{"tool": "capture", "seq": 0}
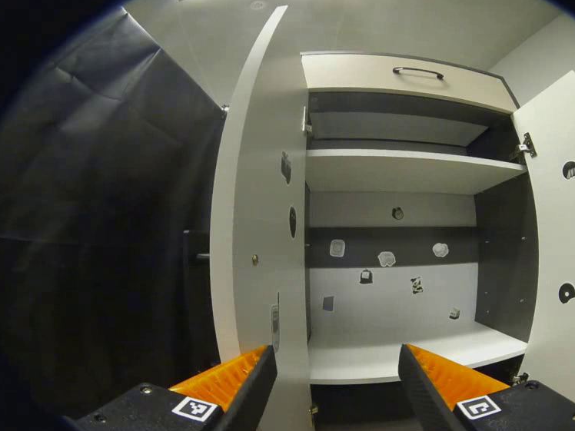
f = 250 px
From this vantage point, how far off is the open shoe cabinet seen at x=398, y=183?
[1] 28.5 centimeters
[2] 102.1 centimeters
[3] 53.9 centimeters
[3] 53.9 centimeters

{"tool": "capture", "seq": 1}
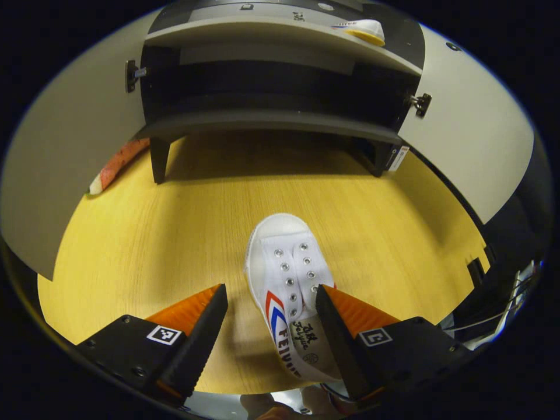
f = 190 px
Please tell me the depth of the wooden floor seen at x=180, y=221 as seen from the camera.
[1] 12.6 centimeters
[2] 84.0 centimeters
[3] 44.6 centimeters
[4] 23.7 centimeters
[4] 23.7 centimeters

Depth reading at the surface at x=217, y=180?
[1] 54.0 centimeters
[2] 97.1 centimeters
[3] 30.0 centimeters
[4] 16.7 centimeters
[3] 30.0 centimeters

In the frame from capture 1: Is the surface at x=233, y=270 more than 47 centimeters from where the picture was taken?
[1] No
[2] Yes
[1] No

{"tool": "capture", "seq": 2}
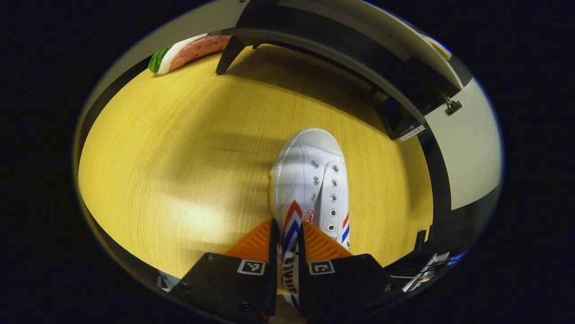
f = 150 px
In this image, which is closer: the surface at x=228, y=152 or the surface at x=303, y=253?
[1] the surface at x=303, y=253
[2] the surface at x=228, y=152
[1] the surface at x=303, y=253

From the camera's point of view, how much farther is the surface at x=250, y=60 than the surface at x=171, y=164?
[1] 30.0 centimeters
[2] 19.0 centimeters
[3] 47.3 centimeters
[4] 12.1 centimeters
[4] 12.1 centimeters

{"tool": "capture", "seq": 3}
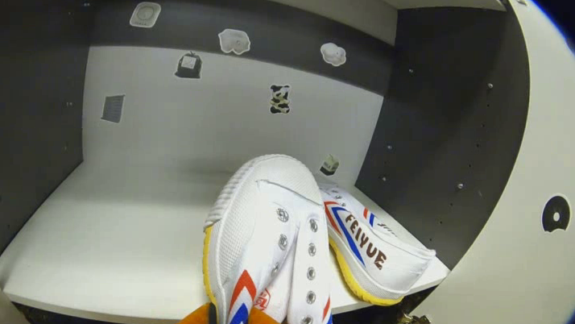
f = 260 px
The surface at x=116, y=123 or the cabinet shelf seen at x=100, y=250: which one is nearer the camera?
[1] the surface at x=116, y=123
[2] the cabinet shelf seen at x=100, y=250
[2] the cabinet shelf seen at x=100, y=250

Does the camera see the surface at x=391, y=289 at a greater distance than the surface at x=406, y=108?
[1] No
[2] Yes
[1] No

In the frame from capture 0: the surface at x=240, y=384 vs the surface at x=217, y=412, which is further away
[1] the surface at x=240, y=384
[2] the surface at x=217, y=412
[1] the surface at x=240, y=384

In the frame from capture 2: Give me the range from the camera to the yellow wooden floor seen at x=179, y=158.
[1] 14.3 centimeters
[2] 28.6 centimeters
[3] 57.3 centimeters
[1] 14.3 centimeters

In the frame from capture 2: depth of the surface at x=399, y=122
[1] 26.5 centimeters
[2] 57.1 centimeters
[1] 26.5 centimeters

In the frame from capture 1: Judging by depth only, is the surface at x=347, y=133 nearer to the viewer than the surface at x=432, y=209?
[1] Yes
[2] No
[1] Yes

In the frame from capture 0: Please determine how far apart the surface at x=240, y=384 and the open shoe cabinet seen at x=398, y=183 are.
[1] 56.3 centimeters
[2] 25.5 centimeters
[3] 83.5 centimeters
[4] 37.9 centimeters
[1] 56.3 centimeters

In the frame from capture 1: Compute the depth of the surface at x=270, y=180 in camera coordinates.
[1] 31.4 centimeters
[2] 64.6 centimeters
[1] 31.4 centimeters

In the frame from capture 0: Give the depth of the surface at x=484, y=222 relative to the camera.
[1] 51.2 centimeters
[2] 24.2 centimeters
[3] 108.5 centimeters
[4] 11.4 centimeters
[1] 51.2 centimeters

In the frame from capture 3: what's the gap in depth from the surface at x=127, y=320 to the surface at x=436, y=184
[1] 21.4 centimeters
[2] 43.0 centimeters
[1] 21.4 centimeters

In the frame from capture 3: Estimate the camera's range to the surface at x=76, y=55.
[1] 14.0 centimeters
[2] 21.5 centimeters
[2] 21.5 centimeters

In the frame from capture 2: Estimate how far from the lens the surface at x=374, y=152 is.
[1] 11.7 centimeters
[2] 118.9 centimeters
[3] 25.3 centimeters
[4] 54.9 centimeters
[3] 25.3 centimeters

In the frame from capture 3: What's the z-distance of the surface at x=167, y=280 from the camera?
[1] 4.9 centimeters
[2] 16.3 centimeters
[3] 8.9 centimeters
[2] 16.3 centimeters

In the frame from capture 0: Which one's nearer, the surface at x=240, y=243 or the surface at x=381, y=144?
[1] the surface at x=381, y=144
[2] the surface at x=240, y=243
[2] the surface at x=240, y=243

